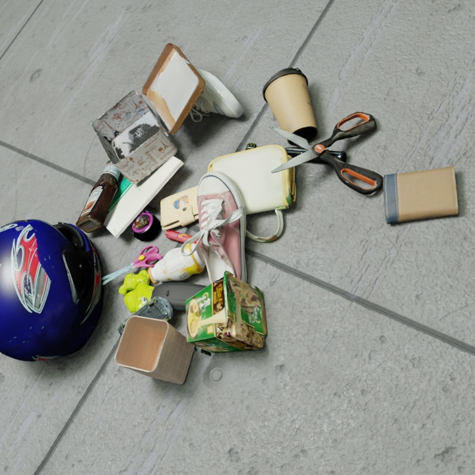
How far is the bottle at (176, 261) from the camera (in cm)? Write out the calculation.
Opposite edges: (150, 277), (200, 256)
Physical size parallel to the image plane ~ 10.4 cm
Size in pixels = sqrt((200 - 150)**2 + (277 - 256)**2) = 54 px
Focal length ~ 610 px
Depth = focal length * physical size / size in pixels = 610 * 10.4 / 54 = 117.5 cm
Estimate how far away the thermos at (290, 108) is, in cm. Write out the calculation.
Opposite edges: (293, 68), (308, 140)
Physical size parallel to the image plane ~ 14.5 cm
Size in pixels = sqrt((308 - 293)**2 + (140 - 68)**2) = 74 px
Depth = focal length * physical size / size in pixels = 610 * 14.5 / 74 = 119.5 cm
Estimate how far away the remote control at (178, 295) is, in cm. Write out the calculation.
Opposite edges: (154, 286), (206, 286)
Physical size parallel to the image plane ~ 9.6 cm
Size in pixels = 206 - 154 = 52 px
Depth = focal length * physical size / size in pixels = 610 * 9.6 / 52 = 112.6 cm
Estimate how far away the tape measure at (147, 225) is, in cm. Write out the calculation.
Opposite edges: (155, 216), (136, 238)
Physical size parallel to the image plane ~ 6.0 cm
Size in pixels = sqrt((155 - 136)**2 + (238 - 216)**2) = 29 px
Depth = focal length * physical size / size in pixels = 610 * 6.0 / 29 = 126.2 cm
